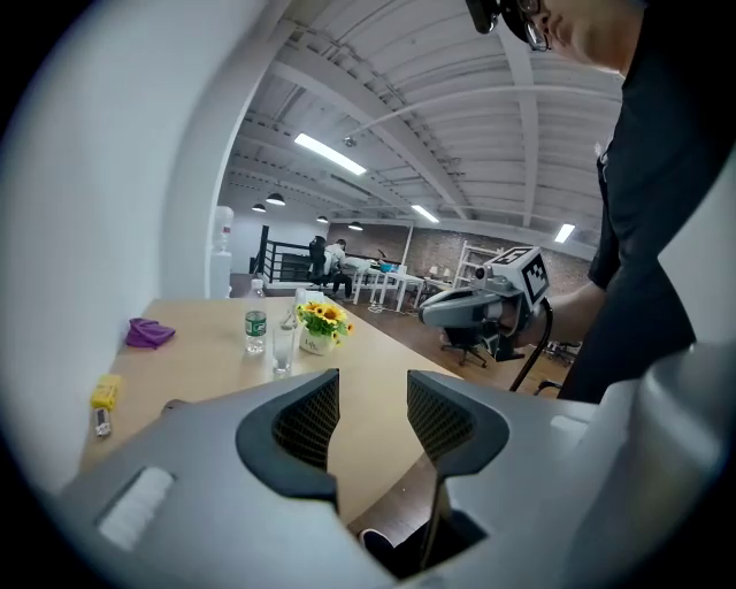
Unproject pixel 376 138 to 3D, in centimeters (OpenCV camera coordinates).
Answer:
(11.7, -249.9, 230.2)

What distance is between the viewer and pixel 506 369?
2.035 m

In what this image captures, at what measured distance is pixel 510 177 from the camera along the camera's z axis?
2126mm

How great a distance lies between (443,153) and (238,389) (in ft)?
11.372

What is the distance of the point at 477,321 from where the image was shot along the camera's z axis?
7.44 inches

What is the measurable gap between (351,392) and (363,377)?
7.9cm

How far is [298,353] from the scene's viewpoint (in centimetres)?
53.7

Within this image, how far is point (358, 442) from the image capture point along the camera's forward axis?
29.0 centimetres

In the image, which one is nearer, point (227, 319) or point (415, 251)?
point (227, 319)

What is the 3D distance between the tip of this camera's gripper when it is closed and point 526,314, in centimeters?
20.4

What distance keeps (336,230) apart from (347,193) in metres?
1.317

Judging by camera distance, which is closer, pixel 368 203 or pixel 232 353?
pixel 232 353

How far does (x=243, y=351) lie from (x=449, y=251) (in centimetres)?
525.4

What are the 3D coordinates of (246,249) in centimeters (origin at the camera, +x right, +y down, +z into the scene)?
(-395.1, -135.5, 483.7)

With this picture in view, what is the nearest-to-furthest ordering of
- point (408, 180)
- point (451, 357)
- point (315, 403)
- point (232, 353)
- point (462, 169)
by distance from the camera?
point (315, 403) → point (232, 353) → point (451, 357) → point (462, 169) → point (408, 180)

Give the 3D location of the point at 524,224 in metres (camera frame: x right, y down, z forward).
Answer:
(3.702, -1.579, 3.168)

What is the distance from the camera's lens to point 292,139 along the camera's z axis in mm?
2451

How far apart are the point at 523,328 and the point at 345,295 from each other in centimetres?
356.6

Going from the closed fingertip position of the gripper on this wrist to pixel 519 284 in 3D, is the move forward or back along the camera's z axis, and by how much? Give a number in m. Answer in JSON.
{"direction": "forward", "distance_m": 0.063}

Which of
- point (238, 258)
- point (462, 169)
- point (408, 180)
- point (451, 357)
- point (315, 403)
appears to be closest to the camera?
point (315, 403)

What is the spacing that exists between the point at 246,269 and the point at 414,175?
5579 mm

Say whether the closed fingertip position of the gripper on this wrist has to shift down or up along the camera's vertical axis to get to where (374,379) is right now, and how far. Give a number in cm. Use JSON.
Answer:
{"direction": "down", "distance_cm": 21.9}

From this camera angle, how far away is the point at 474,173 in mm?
2474

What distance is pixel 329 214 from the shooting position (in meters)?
5.452

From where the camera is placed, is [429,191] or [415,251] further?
[415,251]

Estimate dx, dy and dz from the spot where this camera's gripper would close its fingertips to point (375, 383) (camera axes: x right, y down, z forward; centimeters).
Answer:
(1.0, 22.3, 37.2)

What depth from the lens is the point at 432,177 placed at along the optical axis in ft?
8.493
